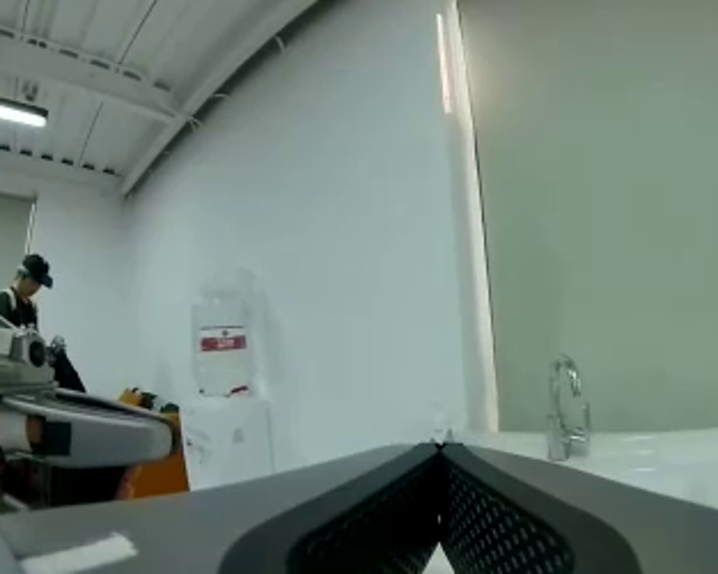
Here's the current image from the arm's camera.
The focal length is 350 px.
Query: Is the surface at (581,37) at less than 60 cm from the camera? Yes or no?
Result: no
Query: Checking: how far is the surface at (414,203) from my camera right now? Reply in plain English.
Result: Maybe 104.5 cm.
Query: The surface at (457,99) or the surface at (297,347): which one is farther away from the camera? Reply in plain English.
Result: The surface at (297,347) is the farther one.
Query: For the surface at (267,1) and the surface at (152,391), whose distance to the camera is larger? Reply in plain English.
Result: That would be the surface at (152,391).
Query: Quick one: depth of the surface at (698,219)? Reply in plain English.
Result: Its depth is about 59.4 cm.
